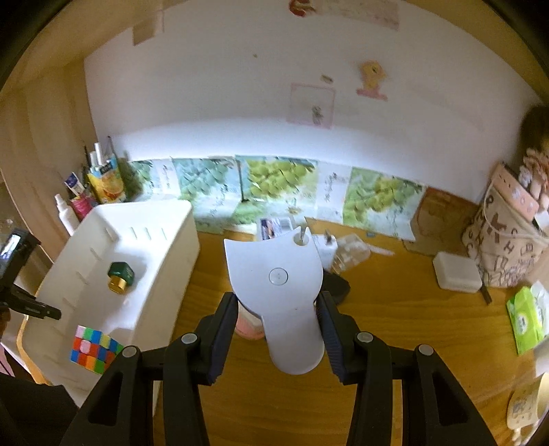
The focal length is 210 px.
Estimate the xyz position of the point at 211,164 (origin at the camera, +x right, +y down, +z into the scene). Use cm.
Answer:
(-14.3, -16.8, 42.1)

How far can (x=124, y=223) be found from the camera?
344 millimetres

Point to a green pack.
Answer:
(526, 318)

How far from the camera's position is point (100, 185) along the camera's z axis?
38.6 centimetres

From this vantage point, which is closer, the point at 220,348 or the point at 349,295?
the point at 220,348

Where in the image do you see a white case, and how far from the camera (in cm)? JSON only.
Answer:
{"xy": [456, 271], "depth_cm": 29.5}

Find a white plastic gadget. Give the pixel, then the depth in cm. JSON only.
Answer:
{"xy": [278, 292], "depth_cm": 12.0}

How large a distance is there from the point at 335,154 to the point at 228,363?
1.265 feet

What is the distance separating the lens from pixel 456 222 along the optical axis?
38.5cm

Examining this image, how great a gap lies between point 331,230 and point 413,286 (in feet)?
0.64

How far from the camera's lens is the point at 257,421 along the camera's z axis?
0.18 metres

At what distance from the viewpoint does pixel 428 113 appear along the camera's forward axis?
25.3 cm

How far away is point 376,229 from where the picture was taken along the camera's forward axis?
1.359 ft

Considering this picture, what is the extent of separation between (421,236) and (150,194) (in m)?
0.70

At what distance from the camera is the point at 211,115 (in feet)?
1.14

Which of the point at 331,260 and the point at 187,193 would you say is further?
the point at 187,193

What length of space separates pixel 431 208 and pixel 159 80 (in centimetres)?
65.8

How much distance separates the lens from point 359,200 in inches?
16.56

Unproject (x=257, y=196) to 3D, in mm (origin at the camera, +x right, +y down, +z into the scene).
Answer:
(-45, -103, 470)

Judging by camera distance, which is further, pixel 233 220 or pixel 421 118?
pixel 233 220
